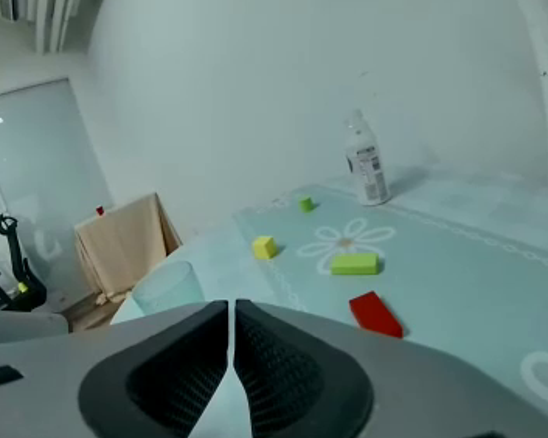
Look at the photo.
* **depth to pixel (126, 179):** 209.3 centimeters
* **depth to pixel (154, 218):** 197.0 centimeters
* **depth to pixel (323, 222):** 48.1 centimeters
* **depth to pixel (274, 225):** 55.1 centimeters
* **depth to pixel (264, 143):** 101.6 centimeters
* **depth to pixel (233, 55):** 87.1 centimeters
